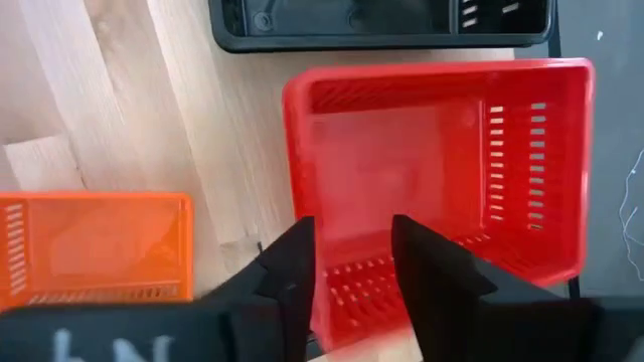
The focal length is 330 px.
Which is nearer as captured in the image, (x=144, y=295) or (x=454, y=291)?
(x=454, y=291)

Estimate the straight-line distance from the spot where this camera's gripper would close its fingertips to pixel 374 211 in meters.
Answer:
0.191

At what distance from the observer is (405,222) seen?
0.102 m

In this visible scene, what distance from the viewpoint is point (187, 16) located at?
289mm

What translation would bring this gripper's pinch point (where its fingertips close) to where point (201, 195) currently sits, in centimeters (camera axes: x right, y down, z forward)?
(-12.8, -0.5, 21.3)

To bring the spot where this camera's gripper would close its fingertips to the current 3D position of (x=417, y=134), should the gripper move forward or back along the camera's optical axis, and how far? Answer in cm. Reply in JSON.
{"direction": "forward", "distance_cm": 19.0}

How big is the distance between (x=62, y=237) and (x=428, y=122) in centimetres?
35.0

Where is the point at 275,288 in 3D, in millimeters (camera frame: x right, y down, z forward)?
(-9, 20, 62)

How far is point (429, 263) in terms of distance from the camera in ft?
0.248

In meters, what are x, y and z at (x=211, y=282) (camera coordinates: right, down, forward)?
(-0.112, 0.104, 0.337)

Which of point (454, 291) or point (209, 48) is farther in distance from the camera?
point (209, 48)

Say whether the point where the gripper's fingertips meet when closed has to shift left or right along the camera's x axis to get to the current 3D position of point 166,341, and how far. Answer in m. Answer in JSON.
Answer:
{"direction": "left", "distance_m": 0.027}

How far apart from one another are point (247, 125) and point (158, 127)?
81 mm

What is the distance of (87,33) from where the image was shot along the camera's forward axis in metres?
0.273

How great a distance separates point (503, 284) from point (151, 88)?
1.037ft

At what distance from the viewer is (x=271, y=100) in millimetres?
326

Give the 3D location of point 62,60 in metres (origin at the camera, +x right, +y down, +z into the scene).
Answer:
(-0.217, -0.103, 0.271)

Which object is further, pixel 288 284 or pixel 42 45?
pixel 42 45

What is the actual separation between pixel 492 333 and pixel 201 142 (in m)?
0.305

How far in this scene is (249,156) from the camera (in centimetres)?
33.0

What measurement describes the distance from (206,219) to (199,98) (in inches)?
4.70

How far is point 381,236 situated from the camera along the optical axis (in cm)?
30.0

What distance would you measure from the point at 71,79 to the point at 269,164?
0.606 ft

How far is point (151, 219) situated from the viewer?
311 millimetres

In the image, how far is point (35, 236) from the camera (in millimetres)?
286
